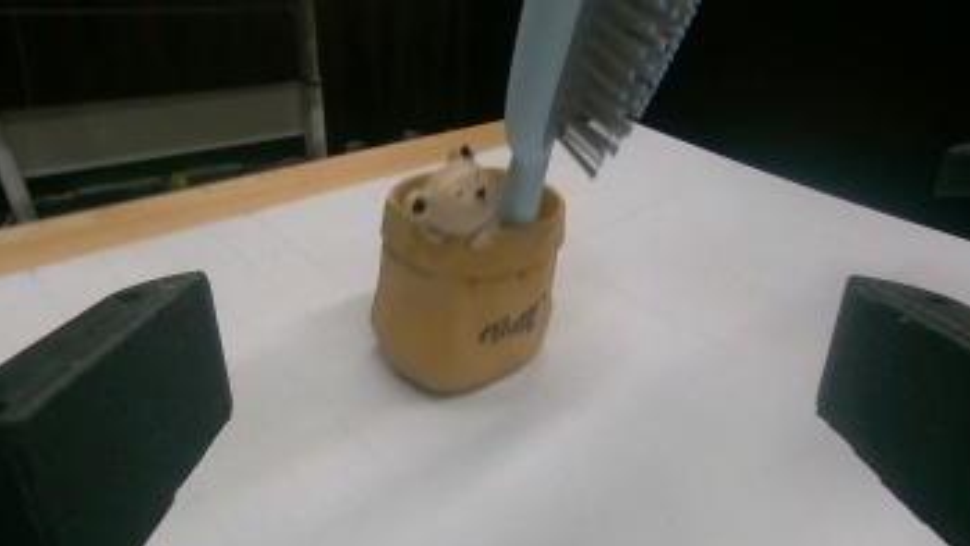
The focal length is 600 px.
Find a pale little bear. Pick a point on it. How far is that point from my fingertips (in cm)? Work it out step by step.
Where the fingertips would meet: at (520, 307), depth: about 10.8 cm
Pale little bear: at (450, 203), depth: about 20.8 cm
Forward = object depth - fingertip depth = 20.8 - 10.8 = 10.0 cm
Right of the fingertips: about -2.0 cm
Down from the fingertips: about -4.0 cm
Distance = sqrt(forward^2 + right^2 + down^2) = sqrt(10.0^2 + (-2.0)^2 + (-4.0)^2) = 11.0 cm
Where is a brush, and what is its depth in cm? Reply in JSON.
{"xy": [597, 45], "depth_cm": 19.1}
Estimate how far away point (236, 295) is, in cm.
31.4
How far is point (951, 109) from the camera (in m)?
0.817
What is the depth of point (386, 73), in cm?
224.1
